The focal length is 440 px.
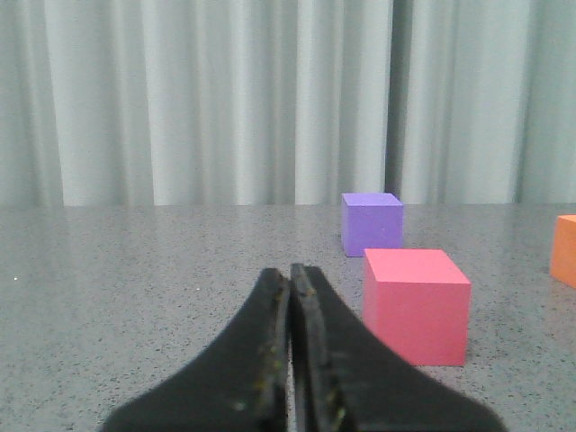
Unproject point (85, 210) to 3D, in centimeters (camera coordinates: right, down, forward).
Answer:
(-31.9, 2.2, 69.5)

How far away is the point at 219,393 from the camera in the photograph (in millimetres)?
61

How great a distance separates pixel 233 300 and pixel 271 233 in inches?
7.49

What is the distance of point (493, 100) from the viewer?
700 mm

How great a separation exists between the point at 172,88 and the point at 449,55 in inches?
17.29

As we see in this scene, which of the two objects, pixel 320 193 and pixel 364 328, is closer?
pixel 364 328

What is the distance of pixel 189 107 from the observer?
0.707m

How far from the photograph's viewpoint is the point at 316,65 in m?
0.673

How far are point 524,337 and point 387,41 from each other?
0.479 meters

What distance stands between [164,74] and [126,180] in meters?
0.192

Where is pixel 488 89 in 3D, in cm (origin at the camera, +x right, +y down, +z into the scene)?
(31.4, -16.7, 69.9)

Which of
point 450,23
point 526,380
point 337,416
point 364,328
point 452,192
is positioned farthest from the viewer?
point 452,192

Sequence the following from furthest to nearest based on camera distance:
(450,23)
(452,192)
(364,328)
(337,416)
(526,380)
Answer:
(452,192) → (450,23) → (526,380) → (364,328) → (337,416)

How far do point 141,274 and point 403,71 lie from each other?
50.1cm

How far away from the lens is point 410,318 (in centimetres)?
28.7

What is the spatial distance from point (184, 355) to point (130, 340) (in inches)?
1.91

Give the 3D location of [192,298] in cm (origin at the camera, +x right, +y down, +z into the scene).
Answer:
(-8.6, 9.1, 39.2)

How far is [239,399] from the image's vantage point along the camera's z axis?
0.060 metres

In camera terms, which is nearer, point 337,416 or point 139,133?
point 337,416

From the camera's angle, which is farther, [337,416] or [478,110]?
[478,110]

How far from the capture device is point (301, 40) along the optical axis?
0.667 meters

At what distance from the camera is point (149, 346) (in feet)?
1.048

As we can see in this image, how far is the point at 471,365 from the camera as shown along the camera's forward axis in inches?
11.63
